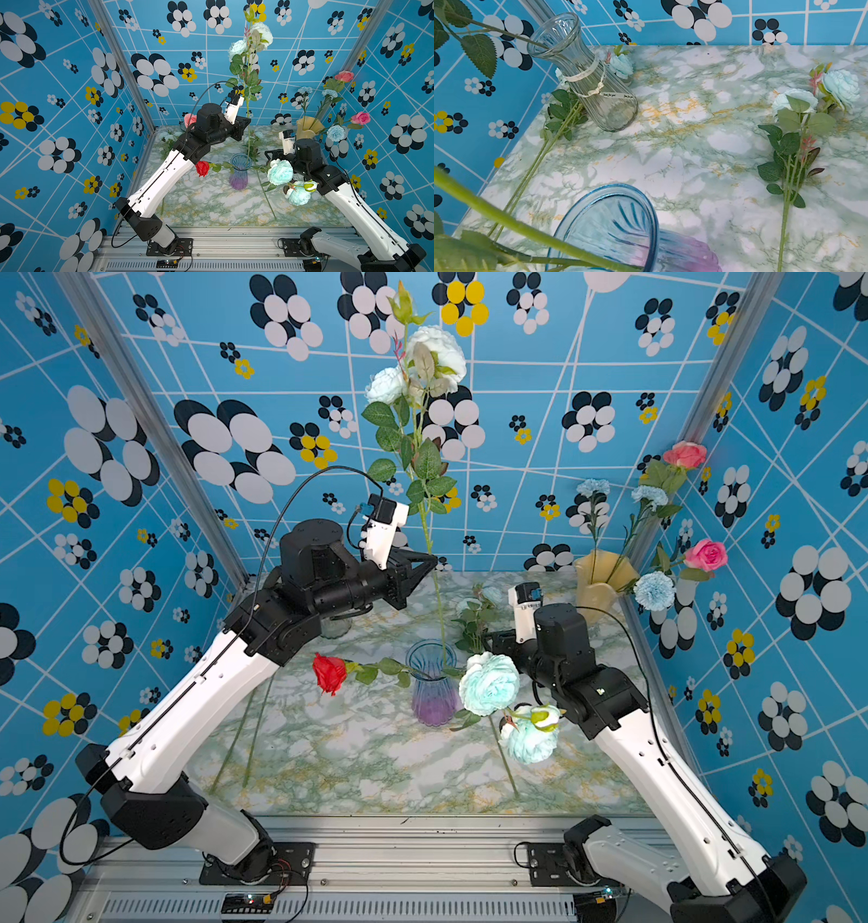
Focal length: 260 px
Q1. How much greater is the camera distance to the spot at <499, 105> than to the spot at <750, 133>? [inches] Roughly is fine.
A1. 13 inches.

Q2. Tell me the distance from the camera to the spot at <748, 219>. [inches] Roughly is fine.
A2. 15 inches.

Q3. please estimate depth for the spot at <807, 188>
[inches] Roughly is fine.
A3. 15 inches.

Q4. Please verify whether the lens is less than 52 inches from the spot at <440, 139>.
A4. Yes.

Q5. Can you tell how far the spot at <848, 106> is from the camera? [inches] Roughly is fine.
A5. 15 inches.

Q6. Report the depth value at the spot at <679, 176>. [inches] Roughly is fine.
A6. 19 inches.

